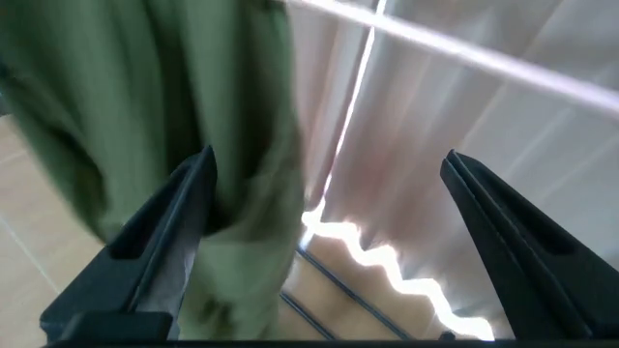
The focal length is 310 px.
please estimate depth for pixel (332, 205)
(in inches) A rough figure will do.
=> Maybe 45 in.
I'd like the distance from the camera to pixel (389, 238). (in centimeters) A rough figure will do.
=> That's 107 cm.
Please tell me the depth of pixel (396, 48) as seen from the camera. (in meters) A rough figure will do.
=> Approximately 0.65 m.
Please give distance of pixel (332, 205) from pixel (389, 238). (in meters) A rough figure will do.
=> That's roughly 0.23 m.
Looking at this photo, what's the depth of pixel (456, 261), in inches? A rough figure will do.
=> About 37 in from the camera.
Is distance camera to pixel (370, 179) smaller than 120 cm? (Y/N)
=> Y
